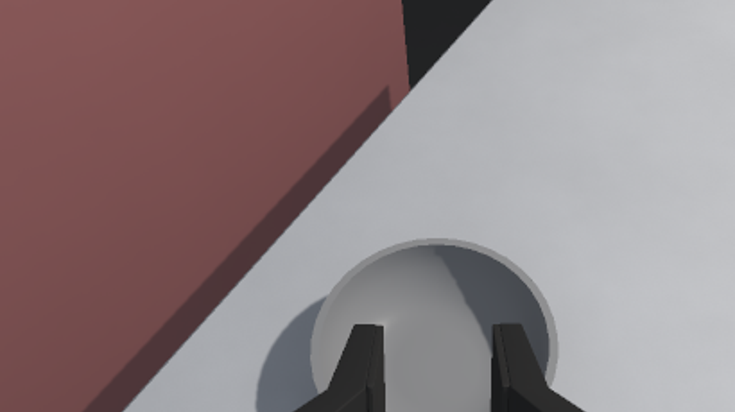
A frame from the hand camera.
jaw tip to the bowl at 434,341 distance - 127mm
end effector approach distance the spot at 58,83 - 255mm
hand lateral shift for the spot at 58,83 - 203mm to the left
